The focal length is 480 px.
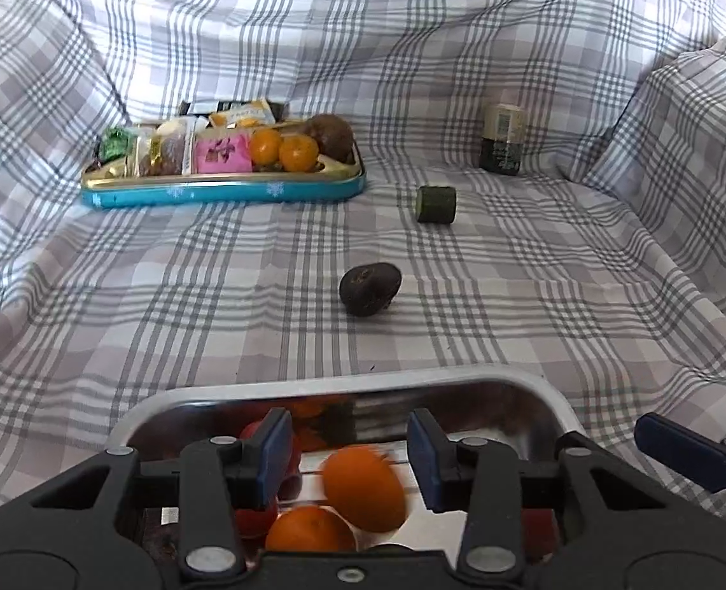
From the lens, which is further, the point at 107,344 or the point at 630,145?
the point at 630,145

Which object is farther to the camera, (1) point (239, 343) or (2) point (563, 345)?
(2) point (563, 345)

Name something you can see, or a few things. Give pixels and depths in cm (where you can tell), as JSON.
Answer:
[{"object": "dark avocado", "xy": [369, 288], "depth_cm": 32.3}, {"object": "dark can", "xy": [502, 137], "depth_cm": 57.7}, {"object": "brown fruit", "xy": [331, 134], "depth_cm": 48.7}, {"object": "blurred orange", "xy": [364, 488]}, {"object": "steel tray", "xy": [552, 403], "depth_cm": 25.8}, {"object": "blue tin", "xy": [220, 189], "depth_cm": 44.4}]

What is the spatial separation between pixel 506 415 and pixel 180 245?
0.286 meters

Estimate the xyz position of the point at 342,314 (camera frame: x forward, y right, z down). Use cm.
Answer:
(33.5, -1.5, 1.4)

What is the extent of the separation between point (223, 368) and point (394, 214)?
0.827 ft

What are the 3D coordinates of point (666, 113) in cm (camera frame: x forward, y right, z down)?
(47.3, 37.9, -22.9)

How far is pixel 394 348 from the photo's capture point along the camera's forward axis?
0.312 m

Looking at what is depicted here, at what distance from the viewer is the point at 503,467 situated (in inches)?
3.50

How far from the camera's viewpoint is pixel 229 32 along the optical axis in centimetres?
50.5

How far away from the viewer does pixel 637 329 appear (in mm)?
351

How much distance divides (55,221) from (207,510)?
453 millimetres

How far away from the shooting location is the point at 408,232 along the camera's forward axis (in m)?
0.434

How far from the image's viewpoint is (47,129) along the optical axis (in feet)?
1.441

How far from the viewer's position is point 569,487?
0.263ft

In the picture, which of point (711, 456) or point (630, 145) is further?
point (630, 145)

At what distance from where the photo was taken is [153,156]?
1.411ft

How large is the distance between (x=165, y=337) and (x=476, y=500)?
26.5cm
